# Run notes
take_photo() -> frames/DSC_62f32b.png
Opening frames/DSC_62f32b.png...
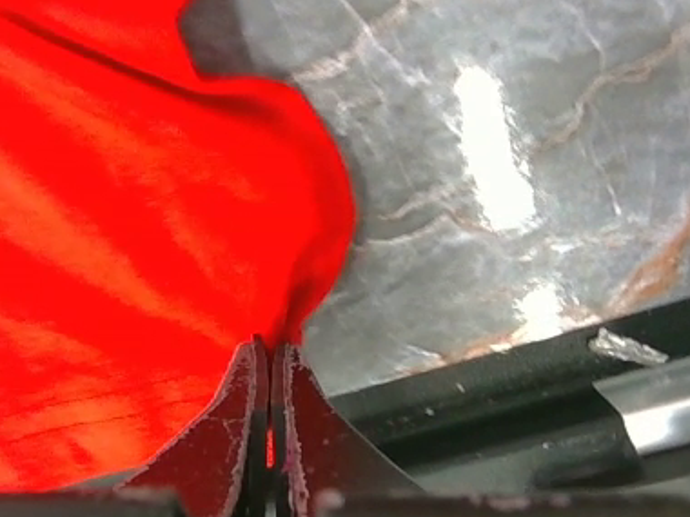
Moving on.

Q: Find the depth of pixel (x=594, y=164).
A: 152mm.
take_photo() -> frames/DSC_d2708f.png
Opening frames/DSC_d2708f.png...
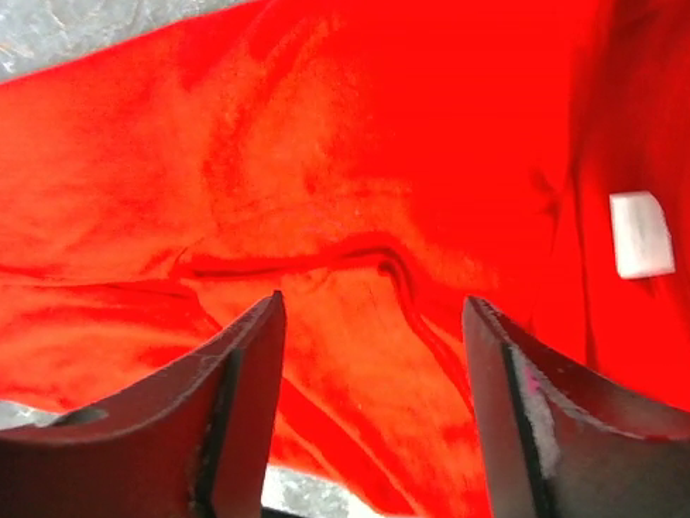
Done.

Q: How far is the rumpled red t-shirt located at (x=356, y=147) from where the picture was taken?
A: 207mm.
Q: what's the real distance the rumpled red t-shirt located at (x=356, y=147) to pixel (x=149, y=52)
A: 115mm.
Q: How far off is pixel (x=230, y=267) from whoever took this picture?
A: 263mm.
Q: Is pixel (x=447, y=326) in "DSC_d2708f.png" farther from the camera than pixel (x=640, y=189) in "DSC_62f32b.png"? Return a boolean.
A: True
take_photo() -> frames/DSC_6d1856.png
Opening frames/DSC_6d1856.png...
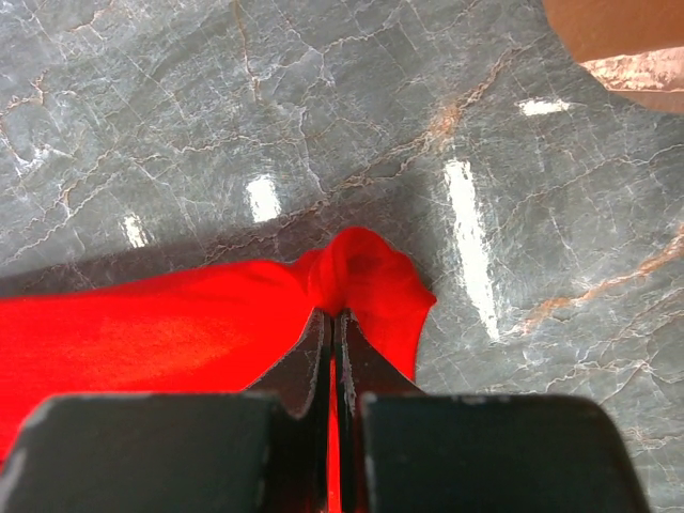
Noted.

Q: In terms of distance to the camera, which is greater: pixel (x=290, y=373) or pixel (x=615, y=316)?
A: Pixel (x=615, y=316).
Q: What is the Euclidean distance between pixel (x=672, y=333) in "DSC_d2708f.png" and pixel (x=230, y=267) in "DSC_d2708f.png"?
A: 184mm.
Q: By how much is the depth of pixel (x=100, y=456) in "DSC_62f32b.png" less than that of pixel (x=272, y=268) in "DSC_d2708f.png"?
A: 79mm.
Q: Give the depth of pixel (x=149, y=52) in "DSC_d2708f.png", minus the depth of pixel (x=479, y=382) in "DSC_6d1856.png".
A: 35mm.
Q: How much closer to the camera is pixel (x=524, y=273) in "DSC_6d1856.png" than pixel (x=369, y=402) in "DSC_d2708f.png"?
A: 64mm.
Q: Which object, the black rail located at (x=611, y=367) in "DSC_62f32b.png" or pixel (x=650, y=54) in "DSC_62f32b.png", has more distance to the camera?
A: The black rail located at (x=611, y=367) in "DSC_62f32b.png".
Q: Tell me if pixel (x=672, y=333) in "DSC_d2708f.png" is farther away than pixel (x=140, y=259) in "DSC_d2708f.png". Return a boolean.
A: False
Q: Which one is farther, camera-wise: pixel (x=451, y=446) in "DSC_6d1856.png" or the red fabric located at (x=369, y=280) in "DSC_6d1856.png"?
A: The red fabric located at (x=369, y=280) in "DSC_6d1856.png".
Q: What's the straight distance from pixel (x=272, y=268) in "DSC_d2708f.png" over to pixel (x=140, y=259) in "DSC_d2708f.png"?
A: 95mm.
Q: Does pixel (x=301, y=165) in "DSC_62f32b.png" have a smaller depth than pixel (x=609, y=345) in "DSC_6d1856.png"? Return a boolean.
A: True
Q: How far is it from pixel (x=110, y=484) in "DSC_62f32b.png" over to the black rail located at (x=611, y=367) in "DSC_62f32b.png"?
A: 126mm.
